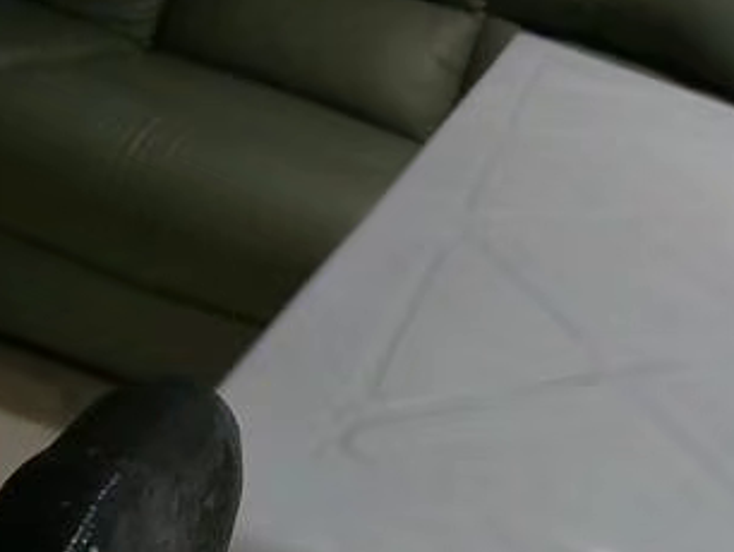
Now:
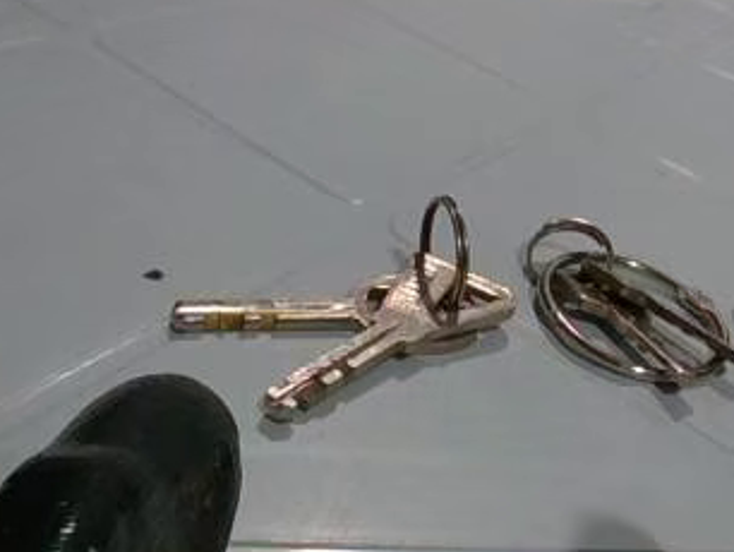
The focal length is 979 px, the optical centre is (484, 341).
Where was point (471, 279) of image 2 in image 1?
out of view
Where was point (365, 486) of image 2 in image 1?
out of view
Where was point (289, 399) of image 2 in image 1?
out of view
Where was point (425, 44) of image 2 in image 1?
out of view
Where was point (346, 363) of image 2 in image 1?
out of view
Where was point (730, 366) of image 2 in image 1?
out of view
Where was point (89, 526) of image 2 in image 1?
on the gripper
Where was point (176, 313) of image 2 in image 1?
out of view
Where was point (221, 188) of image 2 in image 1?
out of view
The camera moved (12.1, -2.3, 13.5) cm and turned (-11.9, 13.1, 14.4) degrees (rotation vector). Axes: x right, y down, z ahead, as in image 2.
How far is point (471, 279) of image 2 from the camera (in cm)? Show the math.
Same point in image 1: out of view, so can't triangulate
Estimated depth: about 19.3 cm
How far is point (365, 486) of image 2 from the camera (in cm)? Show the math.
Same point in image 1: out of view, so can't triangulate
Estimated depth: about 14.4 cm
